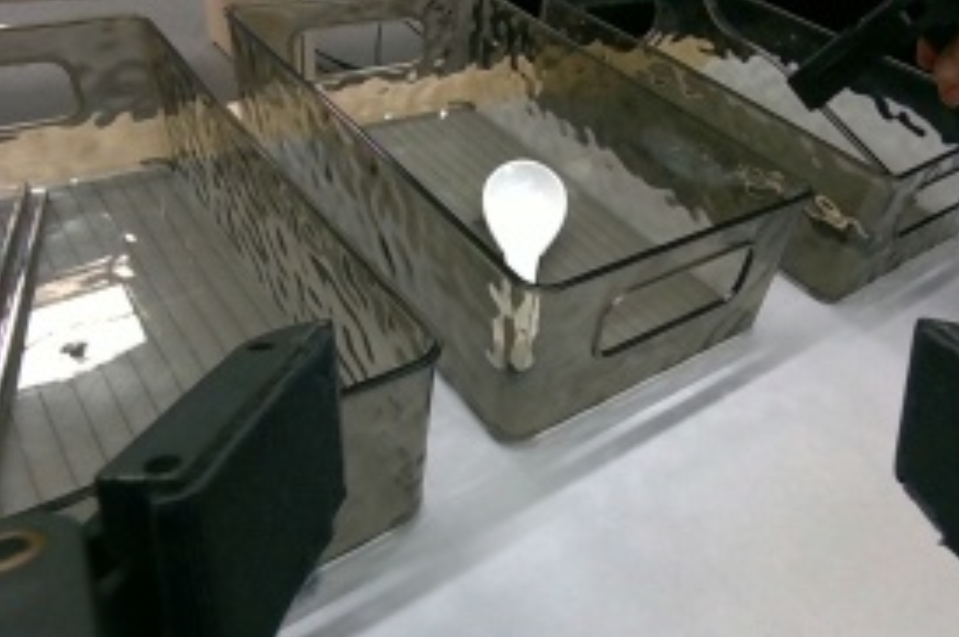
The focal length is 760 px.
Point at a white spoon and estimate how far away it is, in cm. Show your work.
Position in the image: (523, 197)
Edges: (483, 197), (555, 233)
Size in the image = √((555 - 483)² + (233 - 197)²) = 80 px
True size ≈ 4.1 cm
Distance = focal length × true size / size in the image = 760 × 4.1 / 80 = 38.9 cm
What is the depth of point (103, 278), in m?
0.317
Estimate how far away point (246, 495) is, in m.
0.071
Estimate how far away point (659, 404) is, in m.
0.316
